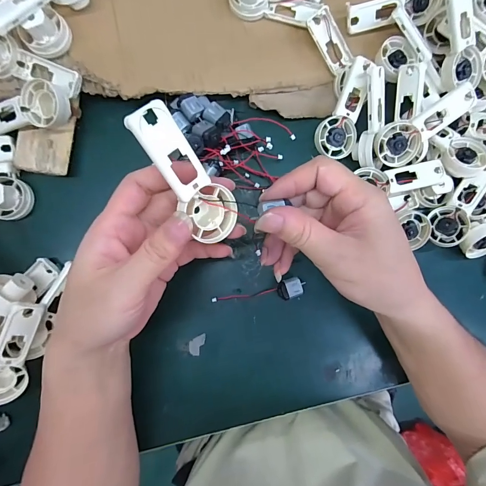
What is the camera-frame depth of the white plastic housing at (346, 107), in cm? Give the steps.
Opposite edges: (360, 56), (332, 158)
Actual span across the line of sight: about 10.3 cm
Span in the image = sqrt((360 - 332)^2 + (158 - 56)^2) = 106 px
Focal length: about 330 px
Depth = focal length * actual span / span in the image = 330 * 10.3 / 106 = 32.1 cm
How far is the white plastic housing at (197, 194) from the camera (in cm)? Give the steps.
Opposite edges: (145, 105), (226, 238)
Actual span across the line of sight: about 10.0 cm
Span in the image = sqrt((226 - 145)^2 + (238 - 105)^2) = 156 px
Depth = focal length * actual span / span in the image = 330 * 10.0 / 156 = 21.2 cm
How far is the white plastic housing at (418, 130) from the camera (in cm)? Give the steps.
Opposite edges: (376, 154), (476, 99)
Actual span across the line of sight: about 10.6 cm
Span in the image = sqrt((476 - 376)^2 + (154 - 99)^2) = 114 px
Depth = focal length * actual span / span in the image = 330 * 10.6 / 114 = 30.7 cm
